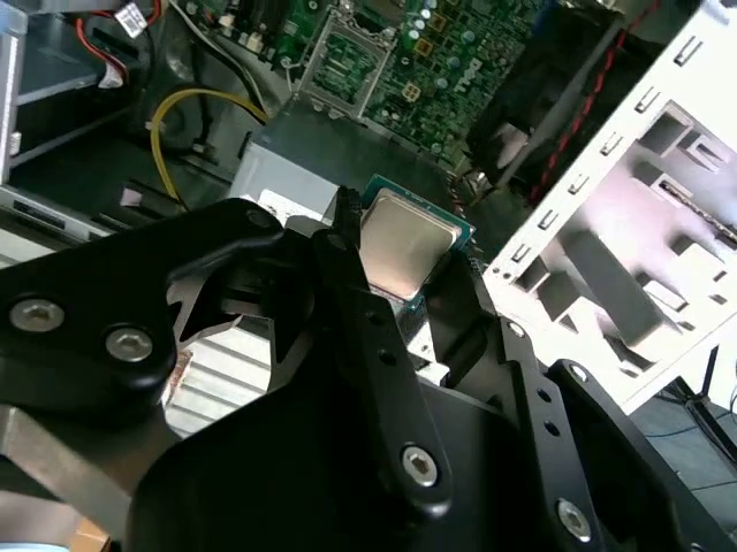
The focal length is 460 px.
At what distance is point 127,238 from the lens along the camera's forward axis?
3.24 inches

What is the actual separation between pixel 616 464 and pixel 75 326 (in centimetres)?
10.4

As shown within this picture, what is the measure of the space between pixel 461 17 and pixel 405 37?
41mm

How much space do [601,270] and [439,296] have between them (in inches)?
11.09

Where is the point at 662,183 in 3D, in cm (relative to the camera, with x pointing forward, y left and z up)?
(36.5, -23.9, 7.3)

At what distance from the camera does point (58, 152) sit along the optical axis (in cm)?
29.9

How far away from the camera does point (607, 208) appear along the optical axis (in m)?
0.402

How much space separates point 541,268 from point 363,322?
35.0 centimetres

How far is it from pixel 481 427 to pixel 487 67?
31.7 cm

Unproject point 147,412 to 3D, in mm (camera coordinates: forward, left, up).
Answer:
(65, 32, -20)

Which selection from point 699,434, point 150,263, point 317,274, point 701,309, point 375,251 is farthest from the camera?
point 699,434

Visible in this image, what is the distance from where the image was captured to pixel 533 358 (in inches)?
4.34

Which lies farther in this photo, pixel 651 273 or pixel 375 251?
pixel 651 273

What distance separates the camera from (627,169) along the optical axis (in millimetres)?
383

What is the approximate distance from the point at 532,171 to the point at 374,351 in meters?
0.184

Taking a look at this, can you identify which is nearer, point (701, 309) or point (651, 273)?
point (651, 273)

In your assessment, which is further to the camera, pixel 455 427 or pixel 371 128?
pixel 371 128

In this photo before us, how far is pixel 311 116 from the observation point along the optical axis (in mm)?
310

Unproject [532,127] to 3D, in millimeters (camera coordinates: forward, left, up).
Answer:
(248, -90, 80)

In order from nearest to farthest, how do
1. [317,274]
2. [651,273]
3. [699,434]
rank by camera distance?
[317,274], [651,273], [699,434]

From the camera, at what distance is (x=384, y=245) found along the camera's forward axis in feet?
0.492

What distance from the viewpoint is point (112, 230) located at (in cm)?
24.7

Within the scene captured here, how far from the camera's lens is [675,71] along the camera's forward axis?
0.192m
